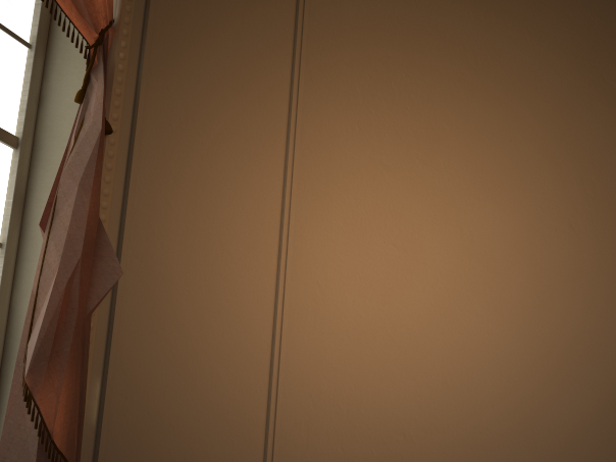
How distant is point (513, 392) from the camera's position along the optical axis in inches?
143

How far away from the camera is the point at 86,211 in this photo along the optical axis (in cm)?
247

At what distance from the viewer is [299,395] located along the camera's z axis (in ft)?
10.2

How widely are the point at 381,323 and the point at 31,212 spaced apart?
4.42ft

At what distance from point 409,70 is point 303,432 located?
1.56 meters

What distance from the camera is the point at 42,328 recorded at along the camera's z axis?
2.34 metres

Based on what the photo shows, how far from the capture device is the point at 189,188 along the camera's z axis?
2.92 metres

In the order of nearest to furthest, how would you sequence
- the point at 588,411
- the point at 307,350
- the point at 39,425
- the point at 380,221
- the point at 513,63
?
the point at 39,425 → the point at 307,350 → the point at 380,221 → the point at 588,411 → the point at 513,63

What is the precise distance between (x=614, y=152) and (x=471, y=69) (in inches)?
31.3

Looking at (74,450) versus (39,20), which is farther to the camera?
(39,20)

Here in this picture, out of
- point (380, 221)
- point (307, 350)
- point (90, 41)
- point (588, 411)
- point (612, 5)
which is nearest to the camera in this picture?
point (90, 41)

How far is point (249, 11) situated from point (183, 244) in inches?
36.1

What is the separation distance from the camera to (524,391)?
12.0 ft

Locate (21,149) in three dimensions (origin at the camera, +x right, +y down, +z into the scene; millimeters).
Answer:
(-832, -236, 2729)

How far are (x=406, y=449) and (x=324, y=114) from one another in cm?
129

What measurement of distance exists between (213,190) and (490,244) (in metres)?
1.32

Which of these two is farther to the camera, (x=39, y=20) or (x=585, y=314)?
(x=585, y=314)

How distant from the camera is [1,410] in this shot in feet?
8.36

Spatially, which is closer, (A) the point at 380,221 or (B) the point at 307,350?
(B) the point at 307,350

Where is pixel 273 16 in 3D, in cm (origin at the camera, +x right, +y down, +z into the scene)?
(-12, -77, 333)

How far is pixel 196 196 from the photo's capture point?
2.94 m

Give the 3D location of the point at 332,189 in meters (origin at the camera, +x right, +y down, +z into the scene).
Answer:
(0.09, -0.15, 3.38)

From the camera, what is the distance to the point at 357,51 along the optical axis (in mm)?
3594
